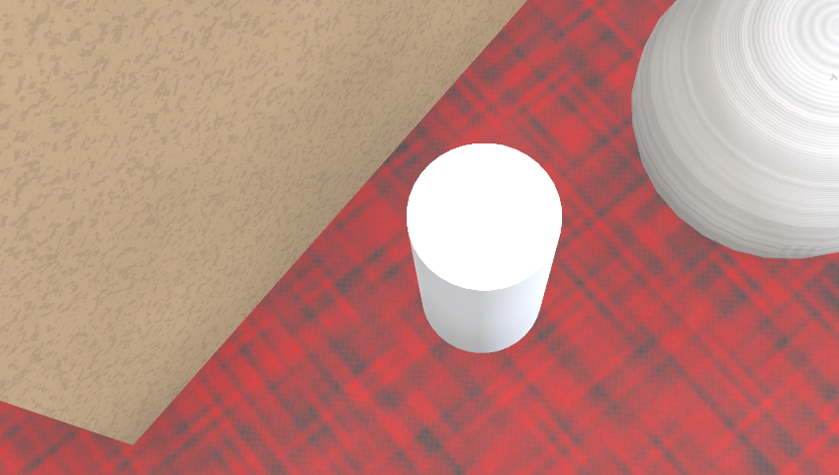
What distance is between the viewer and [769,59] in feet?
0.679

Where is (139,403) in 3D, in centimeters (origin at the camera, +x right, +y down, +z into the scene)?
(-6.7, 3.9, 24.4)

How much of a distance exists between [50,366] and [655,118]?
137mm

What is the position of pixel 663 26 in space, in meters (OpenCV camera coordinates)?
(0.055, -0.048, 0.232)

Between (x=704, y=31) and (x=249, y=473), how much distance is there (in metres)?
0.150

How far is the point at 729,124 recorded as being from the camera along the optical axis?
0.695 feet

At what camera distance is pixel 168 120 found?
172 mm

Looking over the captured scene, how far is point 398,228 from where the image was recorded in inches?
10.74

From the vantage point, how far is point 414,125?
0.280 metres

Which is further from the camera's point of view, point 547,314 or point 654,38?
point 547,314

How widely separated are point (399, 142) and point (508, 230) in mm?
82

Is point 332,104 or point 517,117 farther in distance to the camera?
point 517,117

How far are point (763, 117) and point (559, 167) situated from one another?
0.247 feet

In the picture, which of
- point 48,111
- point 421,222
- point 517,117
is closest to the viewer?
point 48,111

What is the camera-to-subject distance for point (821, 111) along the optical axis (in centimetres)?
20.4

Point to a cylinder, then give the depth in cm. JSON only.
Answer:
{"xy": [483, 243], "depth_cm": 20.3}

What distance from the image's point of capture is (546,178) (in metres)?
0.207

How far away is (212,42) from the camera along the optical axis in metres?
0.167
